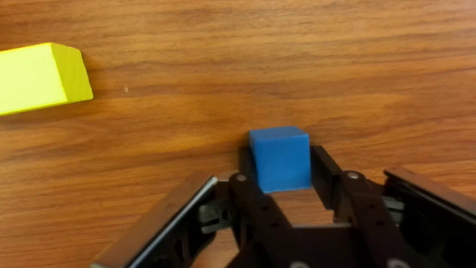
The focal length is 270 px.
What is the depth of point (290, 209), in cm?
17.9
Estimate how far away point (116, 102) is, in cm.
16.1
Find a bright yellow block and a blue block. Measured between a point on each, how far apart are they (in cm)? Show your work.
Bright yellow block: pixel (33, 80), depth ≈ 12.9 cm
Blue block: pixel (283, 163), depth ≈ 14.5 cm
Offset across the image ≈ 12.8 cm
Depth offset = 14.5 - 12.9 = 1.6 cm
Total distance = √(offset across the image² + depth offset²) = √(12.8² + 1.6²) = 12.9 cm
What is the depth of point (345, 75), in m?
0.16
